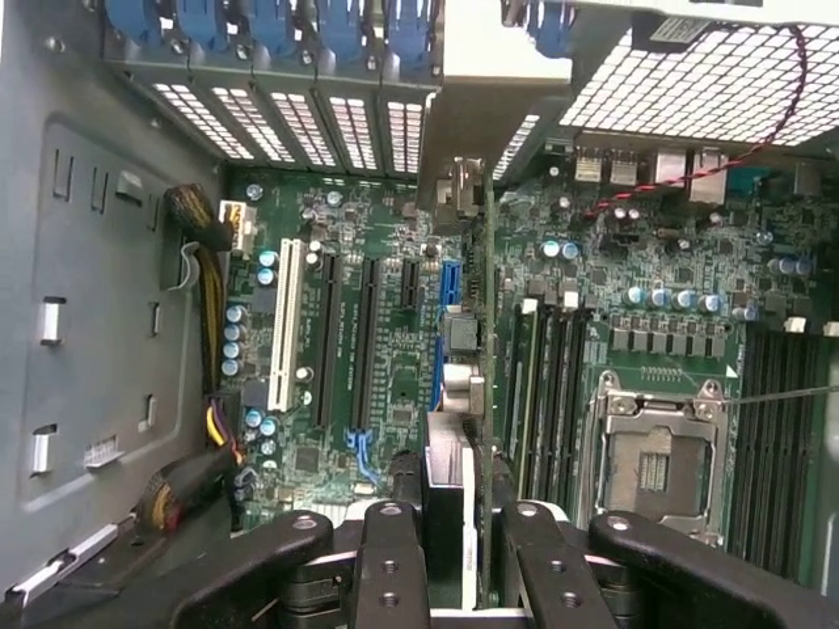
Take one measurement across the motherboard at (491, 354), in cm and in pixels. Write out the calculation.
Physical span ≈ 27.2 cm
Edges: (225, 353), (745, 356)
Span in pixels = √((745 − 225)² + (356 − 353)²) = 520 px
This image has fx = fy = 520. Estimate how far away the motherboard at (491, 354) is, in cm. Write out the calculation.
Depth = focal length × physical span ÷ span in pixels = 520 × 27.2 ÷ 520 = 27.2 cm
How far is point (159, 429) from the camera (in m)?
0.222
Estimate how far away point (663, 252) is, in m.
0.272
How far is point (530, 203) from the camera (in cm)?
27.0
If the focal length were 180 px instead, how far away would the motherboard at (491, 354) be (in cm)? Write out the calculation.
Depth = focal length × physical span ÷ span in pixels = 180 × 27.2 ÷ 520 = 9.4 cm
